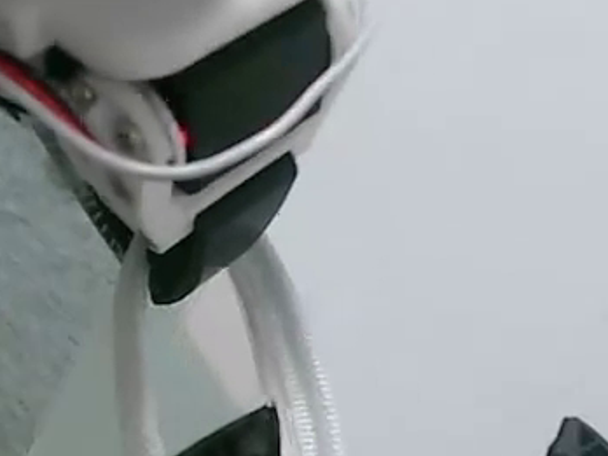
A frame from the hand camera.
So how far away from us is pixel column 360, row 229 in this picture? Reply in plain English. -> Relative to the camera, pixel column 360, row 229 sits at a depth of 52.3 centimetres.
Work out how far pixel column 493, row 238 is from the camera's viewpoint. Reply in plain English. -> In this image, the depth of pixel column 493, row 238 is roughly 47.7 centimetres.
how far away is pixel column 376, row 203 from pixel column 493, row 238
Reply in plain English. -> The straight-line distance between pixel column 493, row 238 and pixel column 376, row 203 is 8.4 centimetres.
